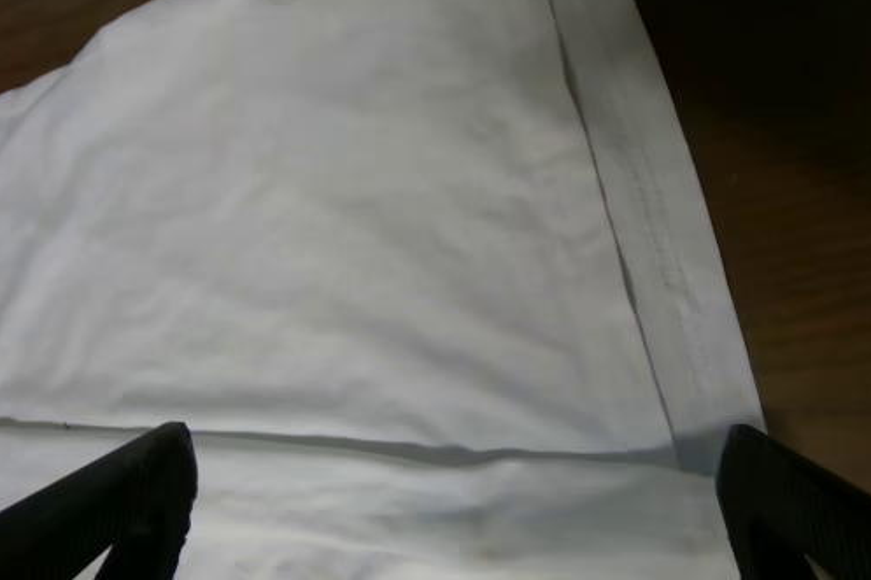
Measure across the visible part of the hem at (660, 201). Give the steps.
Actual span ≈ 2.9 cm
Edges: (608, 217), (700, 190)
Span in the image = sqrt((700 - 608)^2 + (217 - 190)^2) = 96 px
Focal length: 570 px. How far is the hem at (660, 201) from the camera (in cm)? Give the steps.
Depth = focal length * actual span / span in the image = 570 * 2.9 / 96 = 17.2 cm
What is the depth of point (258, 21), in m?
0.228
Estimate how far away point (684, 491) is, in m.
0.191
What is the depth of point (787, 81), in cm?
16.4
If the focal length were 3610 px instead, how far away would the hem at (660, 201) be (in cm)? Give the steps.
Depth = focal length * actual span / span in the image = 3610 * 2.9 / 96 = 109.1 cm
